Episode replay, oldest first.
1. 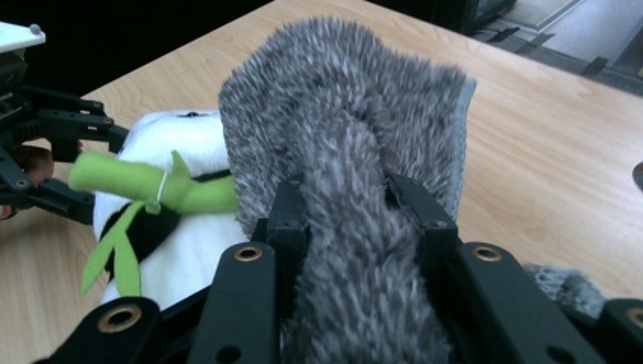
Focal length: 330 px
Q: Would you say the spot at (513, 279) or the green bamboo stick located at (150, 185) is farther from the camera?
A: Comparing the spot at (513, 279) with the green bamboo stick located at (150, 185), the object at greater depth is the green bamboo stick located at (150, 185).
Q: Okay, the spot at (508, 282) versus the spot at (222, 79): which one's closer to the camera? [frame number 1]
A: The spot at (508, 282) and the spot at (222, 79) differ in depth, and the closer of them is the spot at (508, 282).
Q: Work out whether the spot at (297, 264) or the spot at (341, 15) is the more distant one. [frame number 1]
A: Measured from the camera, the farther of the spot at (297, 264) and the spot at (341, 15) is the spot at (341, 15).
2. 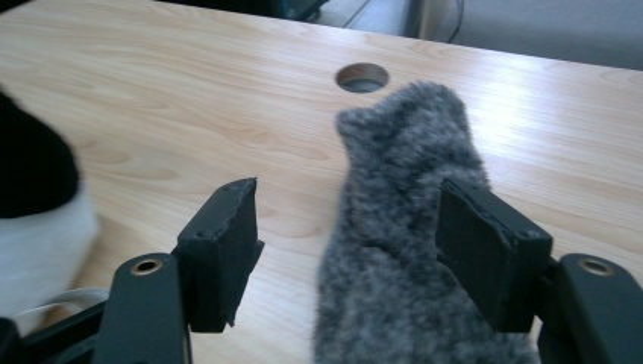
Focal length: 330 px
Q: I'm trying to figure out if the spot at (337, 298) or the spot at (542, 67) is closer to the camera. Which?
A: Between the spot at (337, 298) and the spot at (542, 67), the one that comes first in depth is the spot at (337, 298).
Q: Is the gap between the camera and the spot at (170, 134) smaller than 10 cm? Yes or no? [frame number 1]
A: No.
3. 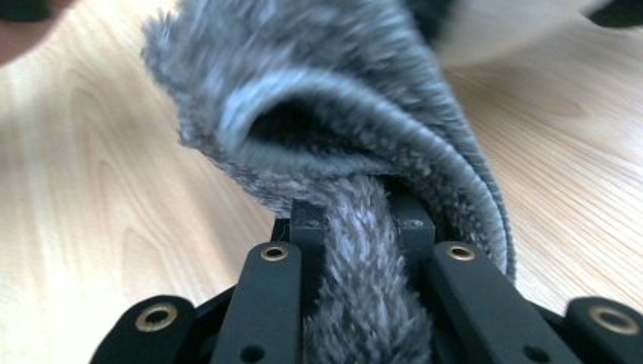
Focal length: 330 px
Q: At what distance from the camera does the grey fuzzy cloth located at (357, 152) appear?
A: The distance from the camera to the grey fuzzy cloth located at (357, 152) is 8.4 cm.
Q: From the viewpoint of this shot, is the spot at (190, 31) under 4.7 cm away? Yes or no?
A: No.
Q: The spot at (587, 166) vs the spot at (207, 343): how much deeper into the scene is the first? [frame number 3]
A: With the spot at (207, 343) set to zero depth, the spot at (587, 166) sits at 8.9 cm.
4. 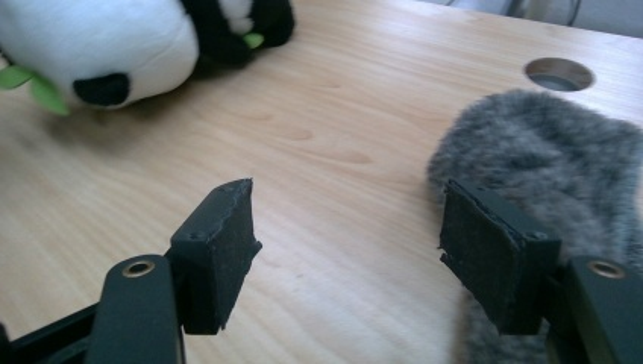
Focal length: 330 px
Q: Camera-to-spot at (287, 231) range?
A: The spot at (287, 231) appears at a camera distance of 19.8 cm.
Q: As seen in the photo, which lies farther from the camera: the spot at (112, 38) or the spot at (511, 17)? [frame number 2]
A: Of the spot at (112, 38) and the spot at (511, 17), the one farther from the camera is the spot at (511, 17).
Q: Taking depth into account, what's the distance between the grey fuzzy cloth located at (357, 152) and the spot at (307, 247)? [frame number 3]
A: The real-world distance between the grey fuzzy cloth located at (357, 152) and the spot at (307, 247) is approximately 2.7 cm.
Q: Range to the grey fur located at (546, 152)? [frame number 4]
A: The grey fur located at (546, 152) is at a depth of 14.1 cm.
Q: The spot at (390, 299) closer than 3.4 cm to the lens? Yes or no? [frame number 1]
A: No.
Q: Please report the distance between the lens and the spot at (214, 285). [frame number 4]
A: The distance from the camera to the spot at (214, 285) is 7.1 cm.
